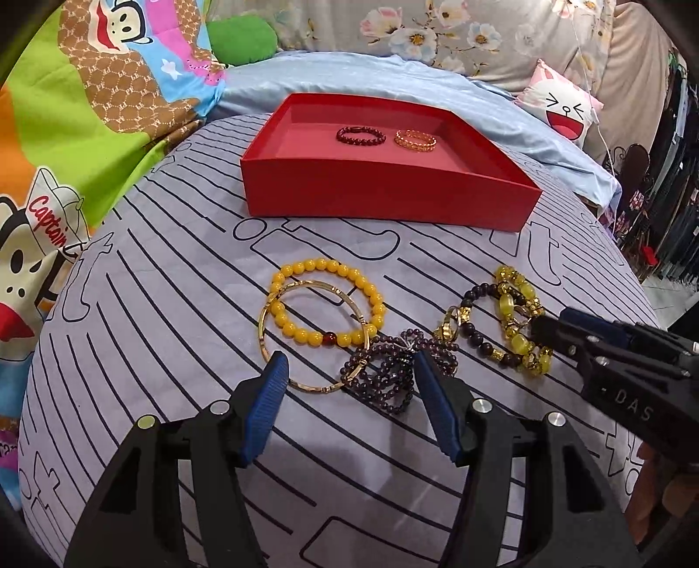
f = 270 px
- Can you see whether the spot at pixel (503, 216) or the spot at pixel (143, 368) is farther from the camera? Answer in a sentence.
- The spot at pixel (503, 216) is further away.
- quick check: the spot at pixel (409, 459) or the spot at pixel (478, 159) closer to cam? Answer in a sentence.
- The spot at pixel (409, 459) is closest.
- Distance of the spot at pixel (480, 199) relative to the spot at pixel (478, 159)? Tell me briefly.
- Just about 13.0 centimetres.
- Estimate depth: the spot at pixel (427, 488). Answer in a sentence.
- Its depth is about 9.4 centimetres.
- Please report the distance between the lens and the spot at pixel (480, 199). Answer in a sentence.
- It's roughly 18.7 centimetres from the lens.
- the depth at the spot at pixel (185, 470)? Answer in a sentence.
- Its depth is about 8.6 centimetres.
